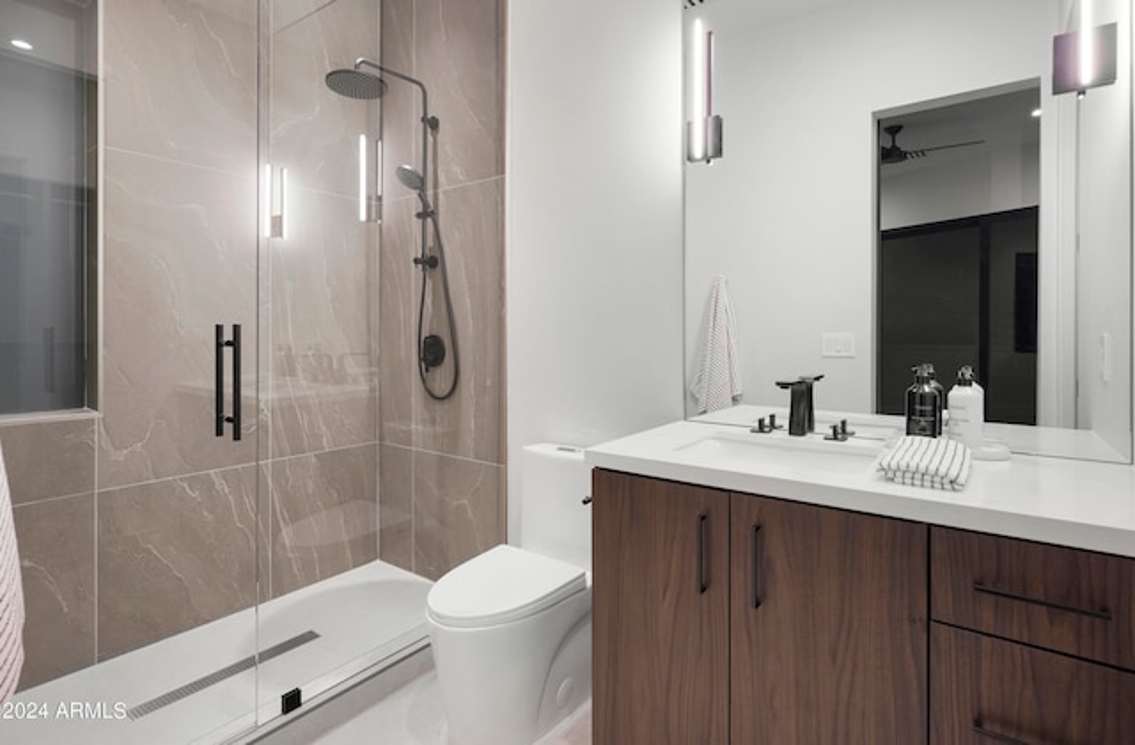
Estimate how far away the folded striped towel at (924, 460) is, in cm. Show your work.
Endpoints: (881, 455), (971, 468)
Physical size ~ 16.4 cm
Size in pixels = sqrt((971 - 881)**2 + (468 - 455)**2) = 91 px
Focal length ~ 600 px
Depth = focal length * physical size / size in pixels = 600 * 16.4 / 91 = 108.1 cm
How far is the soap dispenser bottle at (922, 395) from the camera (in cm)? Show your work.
Endpoints: (927, 363), (924, 437)
Physical size ~ 17.3 cm
Size in pixels = sqrt((927 - 924)**2 + (437 - 363)**2) = 74 px
Depth = focal length * physical size / size in pixels = 600 * 17.3 / 74 = 140.3 cm
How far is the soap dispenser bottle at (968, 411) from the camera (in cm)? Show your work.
Endpoints: (968, 364), (968, 447)
Physical size ~ 18.4 cm
Size in pixels = 447 - 364 = 83 px
Depth = focal length * physical size / size in pixels = 600 * 18.4 / 83 = 133.0 cm
